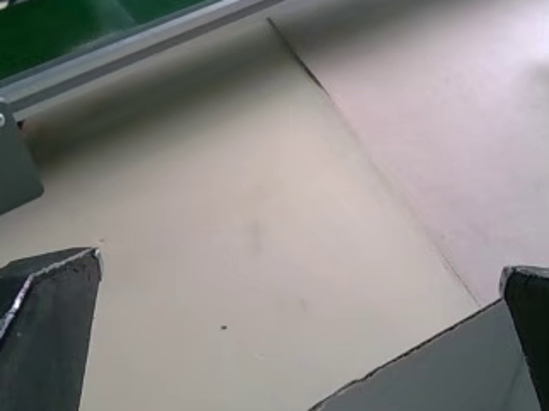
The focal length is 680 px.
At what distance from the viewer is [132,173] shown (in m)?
0.395

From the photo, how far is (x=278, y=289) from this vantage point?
1.069 feet

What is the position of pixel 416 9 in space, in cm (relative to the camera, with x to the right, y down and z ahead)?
(10.7, -14.6, 51.5)

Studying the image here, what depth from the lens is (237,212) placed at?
14.47 inches

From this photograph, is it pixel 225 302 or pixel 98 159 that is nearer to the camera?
pixel 225 302

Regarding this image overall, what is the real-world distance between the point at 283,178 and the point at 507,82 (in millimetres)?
167

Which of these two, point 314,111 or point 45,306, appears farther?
point 314,111

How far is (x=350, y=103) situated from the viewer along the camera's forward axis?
1.435ft

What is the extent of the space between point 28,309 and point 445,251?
0.289 meters

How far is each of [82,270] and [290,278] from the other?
0.792 feet

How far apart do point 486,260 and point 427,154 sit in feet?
0.283

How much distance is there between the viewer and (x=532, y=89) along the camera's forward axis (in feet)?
1.430

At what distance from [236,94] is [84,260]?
1.193 ft

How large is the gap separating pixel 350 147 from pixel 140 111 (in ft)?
0.453

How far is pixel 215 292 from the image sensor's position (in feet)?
1.063

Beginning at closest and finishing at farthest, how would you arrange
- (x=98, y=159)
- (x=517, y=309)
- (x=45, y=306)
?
(x=45, y=306) → (x=517, y=309) → (x=98, y=159)

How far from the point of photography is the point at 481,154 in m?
0.392

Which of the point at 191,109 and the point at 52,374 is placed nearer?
the point at 52,374

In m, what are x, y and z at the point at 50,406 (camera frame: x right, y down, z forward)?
(-0.026, 0.023, 0.075)

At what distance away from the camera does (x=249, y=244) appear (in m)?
0.349

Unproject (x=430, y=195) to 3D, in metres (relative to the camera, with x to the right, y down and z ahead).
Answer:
(0.085, -0.005, 0.370)

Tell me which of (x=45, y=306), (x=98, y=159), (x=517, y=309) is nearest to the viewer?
(x=45, y=306)

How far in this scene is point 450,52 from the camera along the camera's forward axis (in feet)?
1.549
